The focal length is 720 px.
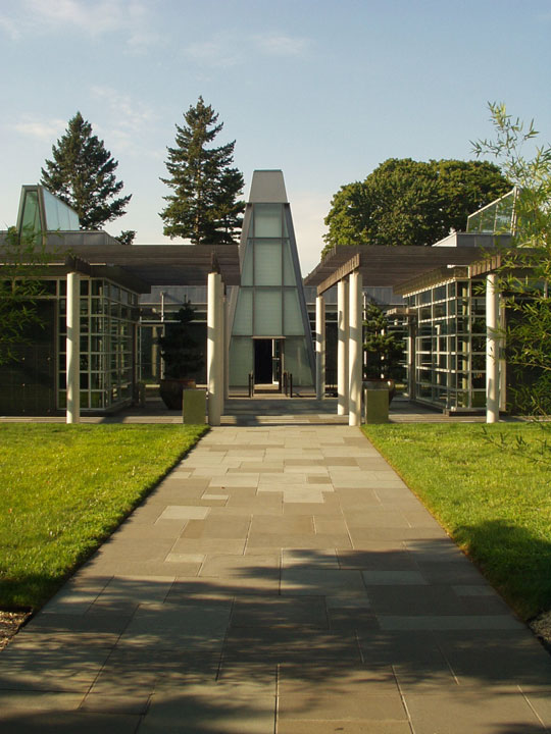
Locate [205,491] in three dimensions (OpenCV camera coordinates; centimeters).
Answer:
(-83, 149, 863)

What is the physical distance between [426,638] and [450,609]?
23.7 inches

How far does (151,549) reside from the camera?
619cm

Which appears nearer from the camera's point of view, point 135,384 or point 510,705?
point 510,705

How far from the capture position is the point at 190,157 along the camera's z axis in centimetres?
5481

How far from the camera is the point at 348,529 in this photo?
6.96 metres

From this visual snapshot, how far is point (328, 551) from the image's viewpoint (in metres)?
6.24

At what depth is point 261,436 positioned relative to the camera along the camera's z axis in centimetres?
1405

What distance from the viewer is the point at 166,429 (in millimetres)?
14523

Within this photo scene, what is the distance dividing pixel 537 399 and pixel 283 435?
375 inches

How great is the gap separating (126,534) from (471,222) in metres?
21.1

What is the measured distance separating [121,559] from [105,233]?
58.1 ft

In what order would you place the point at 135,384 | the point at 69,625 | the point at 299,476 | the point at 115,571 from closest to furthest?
the point at 69,625 → the point at 115,571 → the point at 299,476 → the point at 135,384

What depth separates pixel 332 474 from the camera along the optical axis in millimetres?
9922

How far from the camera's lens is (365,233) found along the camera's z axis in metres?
47.2

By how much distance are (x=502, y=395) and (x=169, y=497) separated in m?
11.9

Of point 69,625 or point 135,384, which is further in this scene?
point 135,384

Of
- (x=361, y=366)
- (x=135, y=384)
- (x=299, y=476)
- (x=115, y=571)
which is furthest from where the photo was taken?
(x=135, y=384)

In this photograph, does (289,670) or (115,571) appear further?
(115,571)

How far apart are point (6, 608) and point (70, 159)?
5498 centimetres

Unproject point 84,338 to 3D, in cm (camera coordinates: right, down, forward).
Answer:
(-481, -71, 1817)

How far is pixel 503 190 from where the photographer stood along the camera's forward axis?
140 ft

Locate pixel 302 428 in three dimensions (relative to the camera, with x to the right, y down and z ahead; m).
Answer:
(0.58, 1.32, 15.41)
